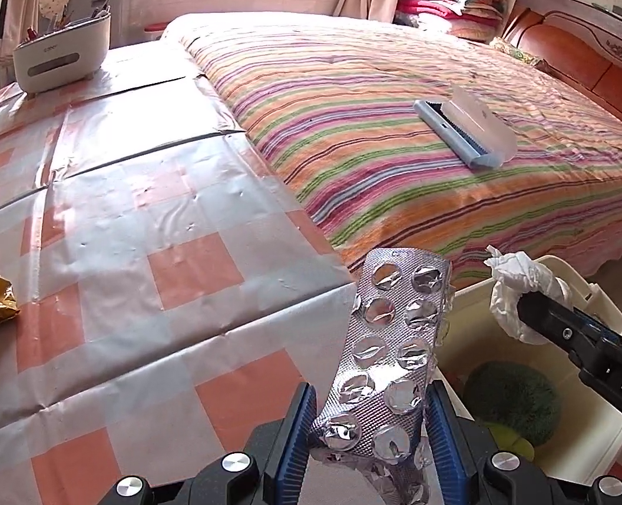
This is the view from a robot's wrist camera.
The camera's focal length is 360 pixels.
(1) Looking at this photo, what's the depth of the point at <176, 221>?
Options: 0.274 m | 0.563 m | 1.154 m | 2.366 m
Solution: 0.274 m
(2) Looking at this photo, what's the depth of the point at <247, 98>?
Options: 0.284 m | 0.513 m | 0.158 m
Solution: 0.513 m
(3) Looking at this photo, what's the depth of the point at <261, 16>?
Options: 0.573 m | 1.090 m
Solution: 1.090 m
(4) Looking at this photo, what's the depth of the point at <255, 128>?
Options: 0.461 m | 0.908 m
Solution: 0.461 m
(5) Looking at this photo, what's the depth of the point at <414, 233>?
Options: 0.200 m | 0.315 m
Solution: 0.315 m
